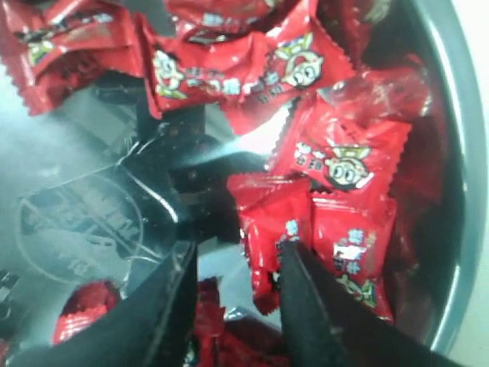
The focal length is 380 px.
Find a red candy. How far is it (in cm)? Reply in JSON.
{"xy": [273, 204], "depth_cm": 11.2}
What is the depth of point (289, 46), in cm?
10.1
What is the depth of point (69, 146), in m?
0.118
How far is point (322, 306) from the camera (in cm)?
8.0
